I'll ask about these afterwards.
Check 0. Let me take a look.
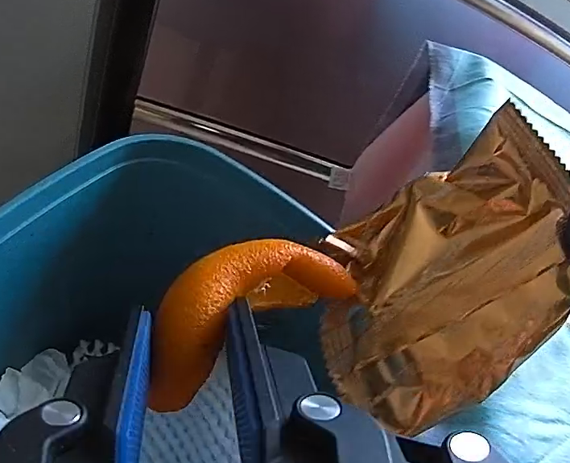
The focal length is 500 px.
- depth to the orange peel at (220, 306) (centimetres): 12.2
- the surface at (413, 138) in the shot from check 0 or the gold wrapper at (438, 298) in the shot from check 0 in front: gold wrapper at (438, 298) in the shot from check 0
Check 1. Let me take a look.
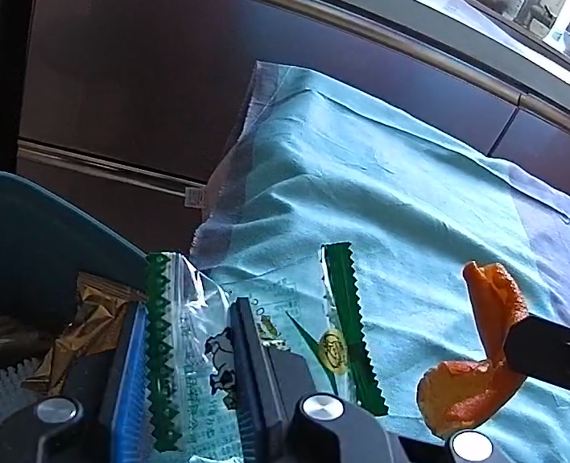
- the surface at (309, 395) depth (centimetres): 8.7
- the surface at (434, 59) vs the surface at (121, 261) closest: surface at (121, 261)
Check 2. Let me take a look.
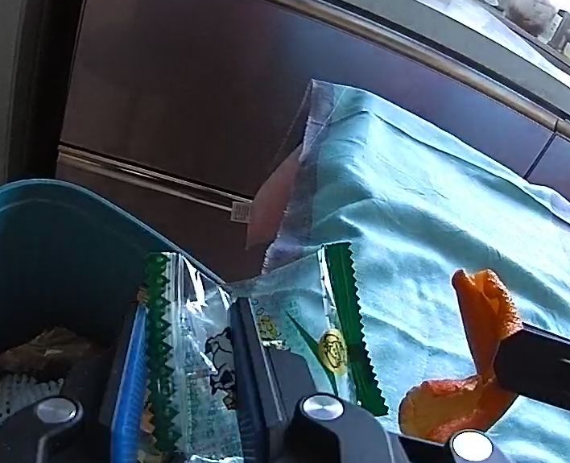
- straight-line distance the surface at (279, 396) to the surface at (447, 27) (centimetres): 61.1
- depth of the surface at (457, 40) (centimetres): 59.4
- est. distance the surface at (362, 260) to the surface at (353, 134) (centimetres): 14.4
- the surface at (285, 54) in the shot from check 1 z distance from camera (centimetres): 60.6
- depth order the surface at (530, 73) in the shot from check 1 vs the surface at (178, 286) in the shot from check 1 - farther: surface at (530, 73) in the shot from check 1
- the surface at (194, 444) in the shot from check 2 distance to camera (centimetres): 10.7
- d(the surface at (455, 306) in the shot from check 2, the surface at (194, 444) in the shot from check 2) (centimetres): 21.0
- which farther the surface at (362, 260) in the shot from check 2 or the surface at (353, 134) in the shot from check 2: surface at (353, 134) in the shot from check 2
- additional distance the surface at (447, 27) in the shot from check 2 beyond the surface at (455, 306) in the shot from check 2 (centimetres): 30.3
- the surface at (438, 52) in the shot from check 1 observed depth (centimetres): 63.1
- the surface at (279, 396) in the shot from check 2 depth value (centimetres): 8.8
